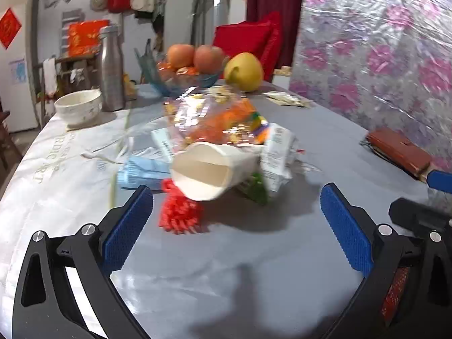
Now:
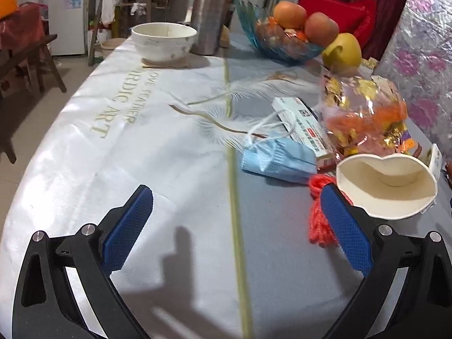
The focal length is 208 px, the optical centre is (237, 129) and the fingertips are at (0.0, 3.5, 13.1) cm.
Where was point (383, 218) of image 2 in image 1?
[205, 200]
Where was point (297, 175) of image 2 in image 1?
[155, 183]
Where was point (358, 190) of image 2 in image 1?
[197, 183]
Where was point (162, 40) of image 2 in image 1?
[74, 107]
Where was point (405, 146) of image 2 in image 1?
[261, 136]
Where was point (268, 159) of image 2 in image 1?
[126, 175]
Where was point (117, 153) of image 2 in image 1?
[47, 191]
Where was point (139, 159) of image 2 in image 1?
[59, 192]
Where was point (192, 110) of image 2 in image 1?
[94, 155]
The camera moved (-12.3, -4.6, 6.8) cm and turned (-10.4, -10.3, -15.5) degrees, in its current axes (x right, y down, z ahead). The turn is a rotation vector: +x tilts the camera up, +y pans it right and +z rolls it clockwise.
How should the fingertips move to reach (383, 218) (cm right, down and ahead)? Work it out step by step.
In image 1: (205, 200)
Lens distortion: too large to triangulate
Depth: about 12.3 cm
Right of the camera: about 11.5 cm
Down from the camera: about 7.0 cm
Offset = (right, down, depth) - fingertips = (11.5, 7.0, 12.3) - (0.0, 3.5, 13.1) = (11.5, 3.5, -0.8) cm
Would closing now pinch that exact spot? no
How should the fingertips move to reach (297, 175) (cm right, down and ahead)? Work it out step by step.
In image 1: (155, 183)
Lens distortion: too large to triangulate
Depth: about 19.3 cm
Right of the camera: about 5.9 cm
Down from the camera: about 4.5 cm
Offset = (right, down, depth) - fingertips = (5.9, 4.5, 19.3) - (0.0, 3.5, 13.1) = (5.9, 1.0, 6.2) cm
Would closing now pinch that exact spot? no
